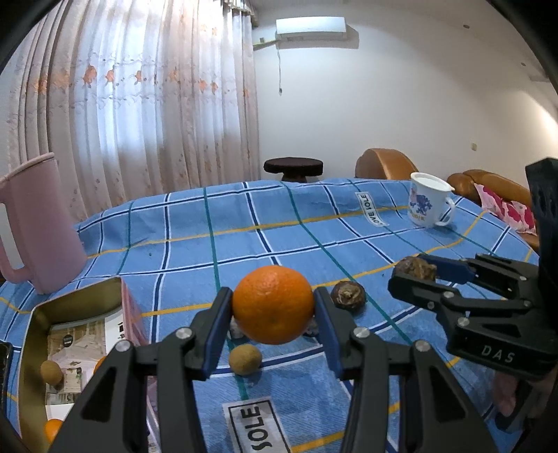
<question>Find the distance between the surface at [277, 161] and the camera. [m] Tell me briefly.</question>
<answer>About 2.082 m.</answer>
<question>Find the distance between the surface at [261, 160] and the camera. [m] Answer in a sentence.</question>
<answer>The surface at [261, 160] sits about 2.481 m away.</answer>
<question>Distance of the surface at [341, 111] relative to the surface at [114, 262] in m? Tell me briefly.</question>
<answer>Roughly 2.538 m.</answer>
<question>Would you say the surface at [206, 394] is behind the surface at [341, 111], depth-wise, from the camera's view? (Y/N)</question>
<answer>N.</answer>
